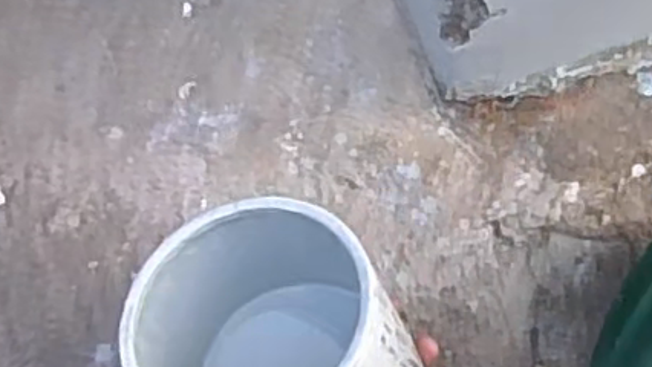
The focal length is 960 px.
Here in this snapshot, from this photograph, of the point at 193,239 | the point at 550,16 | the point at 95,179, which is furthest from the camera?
the point at 95,179

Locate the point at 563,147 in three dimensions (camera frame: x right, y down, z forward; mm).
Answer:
(200, -31, 793)

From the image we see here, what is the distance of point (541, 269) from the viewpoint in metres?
0.783

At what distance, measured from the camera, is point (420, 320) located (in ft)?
2.597

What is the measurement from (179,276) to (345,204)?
0.320 meters

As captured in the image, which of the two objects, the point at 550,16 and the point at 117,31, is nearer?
the point at 550,16

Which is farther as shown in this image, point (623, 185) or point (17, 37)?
point (17, 37)

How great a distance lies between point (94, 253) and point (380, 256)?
0.244 m

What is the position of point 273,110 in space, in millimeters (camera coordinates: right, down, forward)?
(-45, -62, 838)

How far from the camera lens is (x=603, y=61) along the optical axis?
2.659 ft

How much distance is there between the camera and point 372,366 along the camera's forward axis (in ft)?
1.488

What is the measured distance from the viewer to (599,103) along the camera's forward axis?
80.3 centimetres

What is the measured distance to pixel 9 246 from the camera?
83.9cm

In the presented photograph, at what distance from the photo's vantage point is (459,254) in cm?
79.3

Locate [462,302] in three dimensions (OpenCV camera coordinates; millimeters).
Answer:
(114, 99, 788)

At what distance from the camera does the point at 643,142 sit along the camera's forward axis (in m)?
0.793

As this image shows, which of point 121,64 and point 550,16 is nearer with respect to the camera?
point 550,16

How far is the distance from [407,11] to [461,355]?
29.4cm

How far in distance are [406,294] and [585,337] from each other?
0.154m

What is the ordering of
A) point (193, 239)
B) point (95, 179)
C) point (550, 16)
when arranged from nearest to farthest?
point (193, 239), point (550, 16), point (95, 179)

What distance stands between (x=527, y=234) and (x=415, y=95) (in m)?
0.152

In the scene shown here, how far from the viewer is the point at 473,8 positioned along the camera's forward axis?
68.4cm

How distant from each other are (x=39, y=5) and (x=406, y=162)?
353mm
